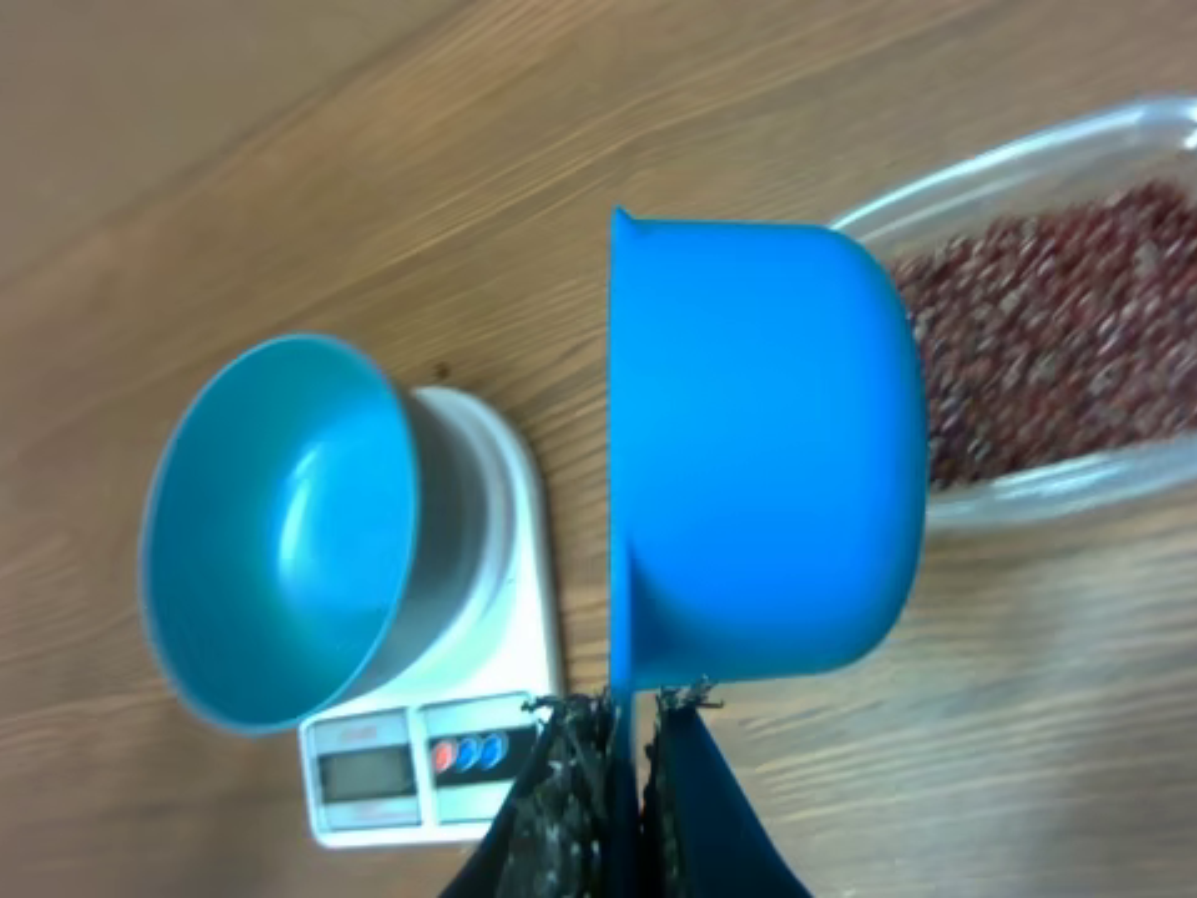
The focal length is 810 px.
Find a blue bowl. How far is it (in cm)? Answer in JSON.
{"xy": [288, 490], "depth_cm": 41.5}
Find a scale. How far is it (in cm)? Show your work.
Pixel: (415, 752)
Edge pixels: (384, 844), (520, 443)
Size in pixels = sqrt((520 - 384)^2 + (844 - 443)^2) = 423 px
Actual size ≈ 20.5 cm
Distance from the camera = focal length * actual size / size in pixels = 810 * 20.5 / 423 = 39.3 cm
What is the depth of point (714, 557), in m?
0.089
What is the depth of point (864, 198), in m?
0.361
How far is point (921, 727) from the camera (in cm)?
30.8
